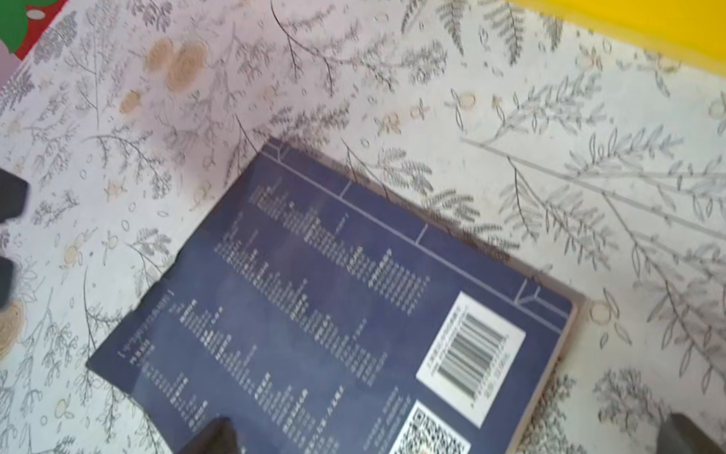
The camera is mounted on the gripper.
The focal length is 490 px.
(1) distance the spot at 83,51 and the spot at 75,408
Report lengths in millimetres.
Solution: 292 mm
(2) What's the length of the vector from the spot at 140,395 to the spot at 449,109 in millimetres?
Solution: 189 mm
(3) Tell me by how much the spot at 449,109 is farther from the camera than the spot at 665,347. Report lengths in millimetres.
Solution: 76 mm
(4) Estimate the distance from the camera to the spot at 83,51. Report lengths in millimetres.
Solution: 464 mm
